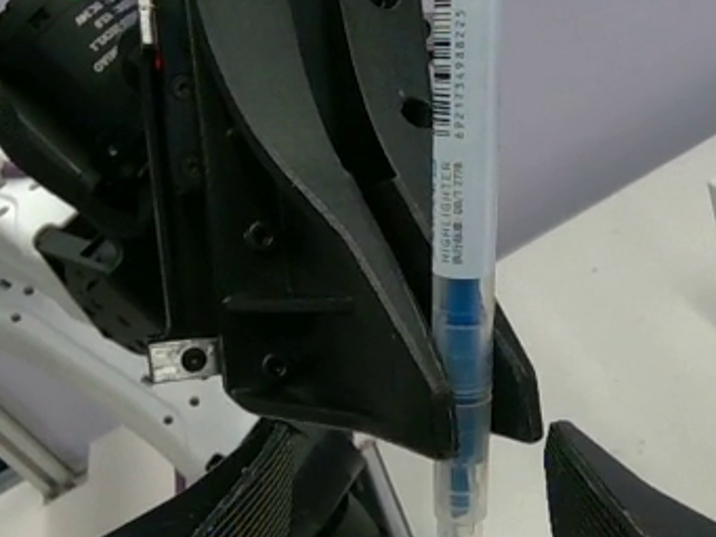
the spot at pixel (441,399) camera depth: 127 mm
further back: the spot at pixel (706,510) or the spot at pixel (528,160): The spot at pixel (528,160)
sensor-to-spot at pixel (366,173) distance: 179 mm
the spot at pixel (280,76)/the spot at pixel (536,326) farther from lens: The spot at pixel (536,326)
